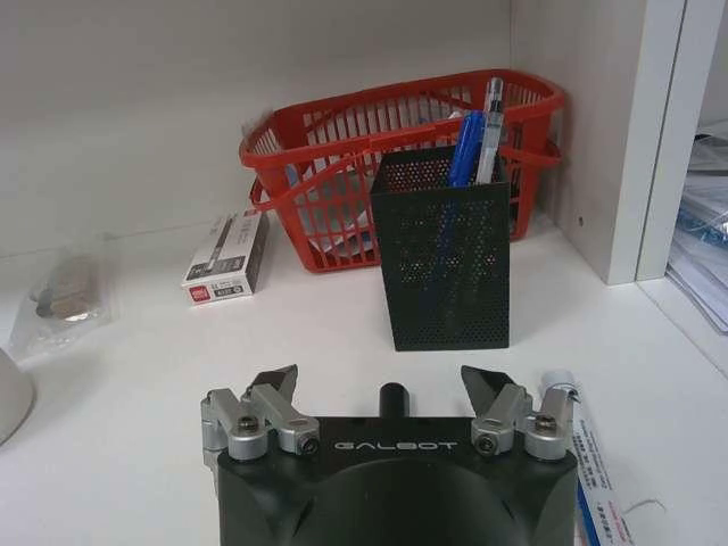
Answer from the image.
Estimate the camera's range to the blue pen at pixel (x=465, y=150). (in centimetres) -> 26 cm.
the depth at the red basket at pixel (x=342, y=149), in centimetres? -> 31 cm.
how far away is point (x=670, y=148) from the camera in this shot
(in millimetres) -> 258 mm.
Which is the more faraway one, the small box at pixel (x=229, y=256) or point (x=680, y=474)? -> The small box at pixel (x=229, y=256).
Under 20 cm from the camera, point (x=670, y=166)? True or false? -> False.
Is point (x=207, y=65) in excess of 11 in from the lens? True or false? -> True.
